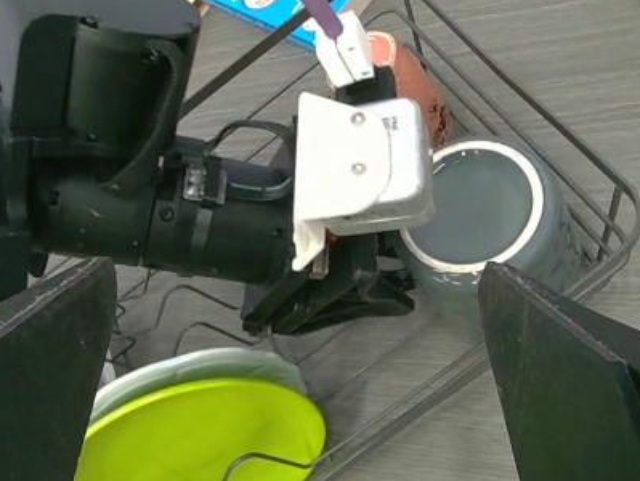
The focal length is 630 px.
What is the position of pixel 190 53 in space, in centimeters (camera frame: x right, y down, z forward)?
(-4.7, -6.7, 22.1)

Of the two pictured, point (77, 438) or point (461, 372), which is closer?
point (77, 438)

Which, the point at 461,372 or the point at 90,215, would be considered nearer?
the point at 90,215

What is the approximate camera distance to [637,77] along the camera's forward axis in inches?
16.15

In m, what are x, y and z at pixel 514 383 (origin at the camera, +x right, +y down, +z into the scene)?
(0.039, 0.029, 0.129)

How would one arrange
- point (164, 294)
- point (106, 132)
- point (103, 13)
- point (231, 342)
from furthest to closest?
point (164, 294) > point (231, 342) > point (106, 132) > point (103, 13)

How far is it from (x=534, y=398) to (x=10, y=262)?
0.621ft

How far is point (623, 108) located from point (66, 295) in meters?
0.390

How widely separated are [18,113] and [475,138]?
21.2 centimetres

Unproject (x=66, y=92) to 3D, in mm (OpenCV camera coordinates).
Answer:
(-89, -52, 215)

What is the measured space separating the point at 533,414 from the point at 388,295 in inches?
8.40

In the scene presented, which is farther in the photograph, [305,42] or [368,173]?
[305,42]

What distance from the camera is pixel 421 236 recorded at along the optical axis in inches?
12.18

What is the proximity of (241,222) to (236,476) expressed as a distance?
0.166 m

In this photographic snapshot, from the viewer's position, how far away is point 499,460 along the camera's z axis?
36.0 centimetres

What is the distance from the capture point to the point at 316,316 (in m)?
0.333

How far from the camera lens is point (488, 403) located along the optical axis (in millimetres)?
374

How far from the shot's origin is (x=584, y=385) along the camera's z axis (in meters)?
0.096

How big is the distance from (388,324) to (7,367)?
0.337 m

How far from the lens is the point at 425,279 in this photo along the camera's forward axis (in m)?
0.306

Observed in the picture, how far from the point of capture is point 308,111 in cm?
22.9

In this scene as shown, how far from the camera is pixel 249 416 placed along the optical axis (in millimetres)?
340

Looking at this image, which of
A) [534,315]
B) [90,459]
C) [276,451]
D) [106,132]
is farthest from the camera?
[276,451]
